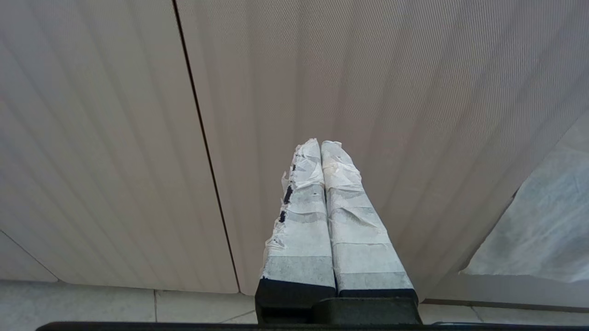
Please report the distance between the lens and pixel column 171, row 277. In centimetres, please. Looks like 62.5 cm.
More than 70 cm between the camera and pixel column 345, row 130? No
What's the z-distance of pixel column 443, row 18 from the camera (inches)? 10.1 in or so.
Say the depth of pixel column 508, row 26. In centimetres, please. The camera is 26.2 cm from pixel column 508, row 26.
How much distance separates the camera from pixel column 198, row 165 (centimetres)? About 38.4 cm.
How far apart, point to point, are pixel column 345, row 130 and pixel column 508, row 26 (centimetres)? approx 17.4 cm
